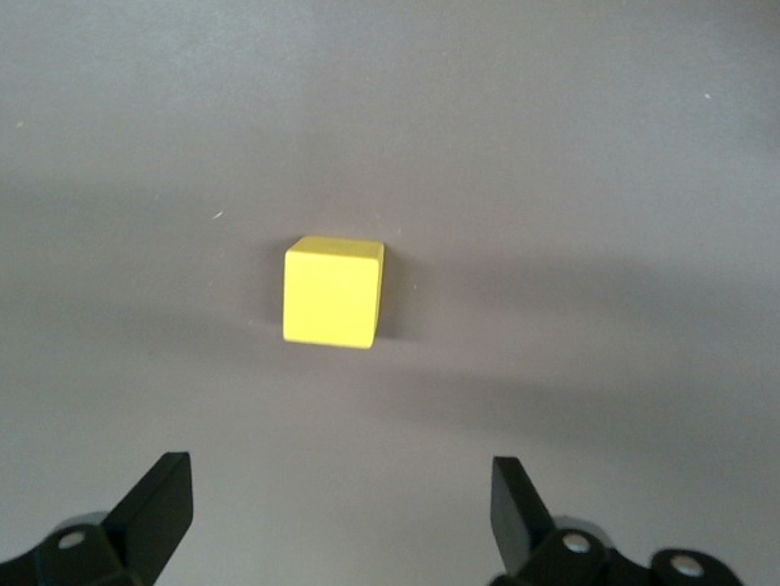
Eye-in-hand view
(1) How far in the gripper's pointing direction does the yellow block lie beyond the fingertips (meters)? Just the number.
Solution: 0.113
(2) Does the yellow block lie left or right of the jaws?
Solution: left
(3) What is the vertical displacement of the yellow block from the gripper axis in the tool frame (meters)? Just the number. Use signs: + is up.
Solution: 0.051
